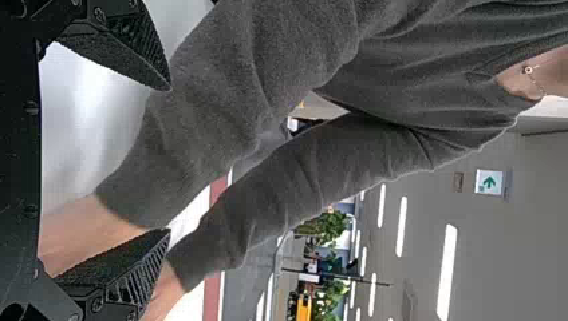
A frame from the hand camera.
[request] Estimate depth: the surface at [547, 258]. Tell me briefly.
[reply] 2.19 m.
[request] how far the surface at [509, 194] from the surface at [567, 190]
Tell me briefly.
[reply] 0.63 m
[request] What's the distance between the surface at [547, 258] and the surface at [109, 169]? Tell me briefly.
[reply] Somewhere around 2.99 m.
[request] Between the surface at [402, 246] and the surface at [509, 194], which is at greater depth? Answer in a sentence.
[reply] The surface at [402, 246] is the farther one.
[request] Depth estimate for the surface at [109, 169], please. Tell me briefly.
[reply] Close to 0.29 m.
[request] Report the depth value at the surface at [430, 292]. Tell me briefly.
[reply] Roughly 4.34 m.
